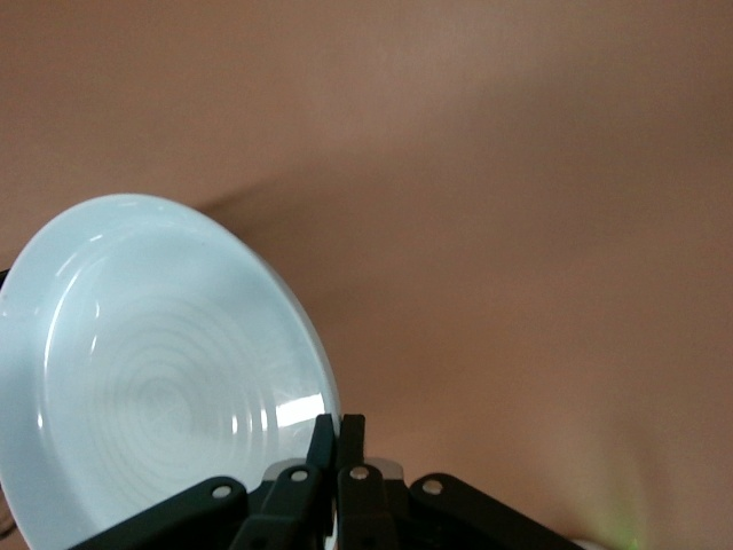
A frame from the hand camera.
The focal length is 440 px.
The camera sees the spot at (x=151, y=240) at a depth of 15.9 cm.
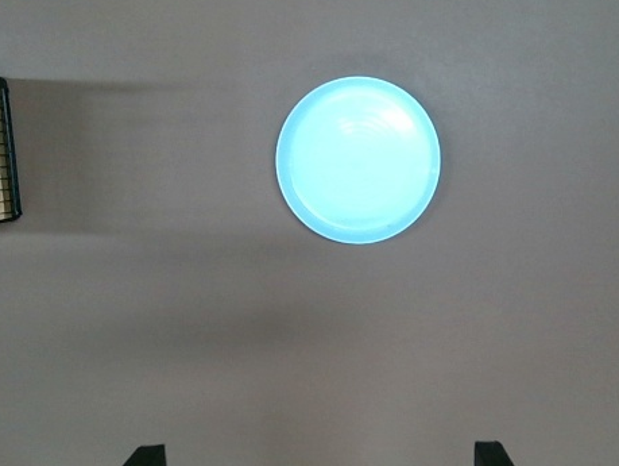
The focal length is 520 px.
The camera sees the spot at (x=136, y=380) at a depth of 66.4 cm.
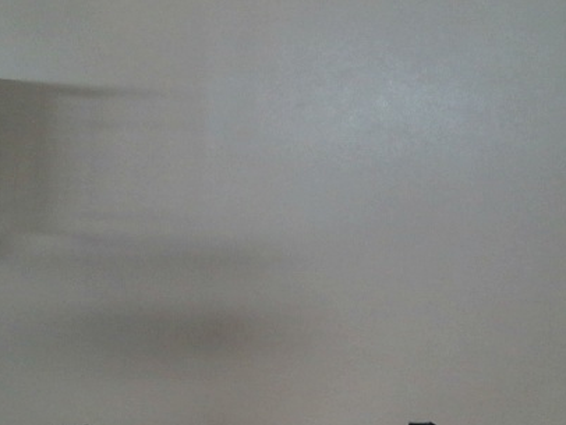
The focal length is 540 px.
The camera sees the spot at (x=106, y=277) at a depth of 63.5 cm.
